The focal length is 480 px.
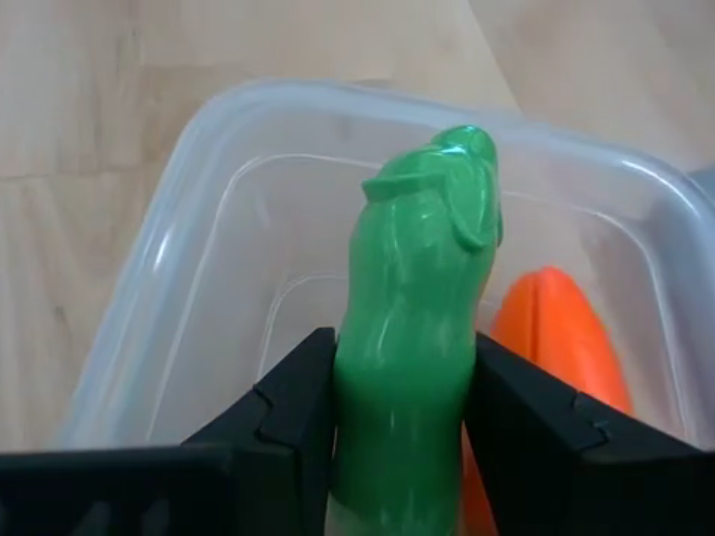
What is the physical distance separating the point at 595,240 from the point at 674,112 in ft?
0.299

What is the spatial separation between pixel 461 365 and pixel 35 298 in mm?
115

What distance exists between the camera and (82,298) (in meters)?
0.132

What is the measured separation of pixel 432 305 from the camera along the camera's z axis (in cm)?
8.3

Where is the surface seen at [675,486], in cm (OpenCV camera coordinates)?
(2.9, 2.0, 4.3)

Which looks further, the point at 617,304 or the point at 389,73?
the point at 389,73

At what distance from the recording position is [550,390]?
0.075m

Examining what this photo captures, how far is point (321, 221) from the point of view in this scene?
0.152 metres

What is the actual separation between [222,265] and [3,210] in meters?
0.065

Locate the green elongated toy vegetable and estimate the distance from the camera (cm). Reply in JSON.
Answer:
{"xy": [420, 298], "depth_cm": 8.3}

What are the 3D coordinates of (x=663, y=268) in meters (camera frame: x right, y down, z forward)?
(0.098, 0.000, 0.151)

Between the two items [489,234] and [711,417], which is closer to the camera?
[489,234]

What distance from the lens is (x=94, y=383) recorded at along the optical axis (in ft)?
0.395

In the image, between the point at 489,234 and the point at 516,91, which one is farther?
the point at 516,91

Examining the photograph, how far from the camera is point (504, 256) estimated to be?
15.3 centimetres

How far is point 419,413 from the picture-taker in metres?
0.083

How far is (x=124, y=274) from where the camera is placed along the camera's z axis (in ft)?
0.438

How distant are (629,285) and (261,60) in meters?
0.151
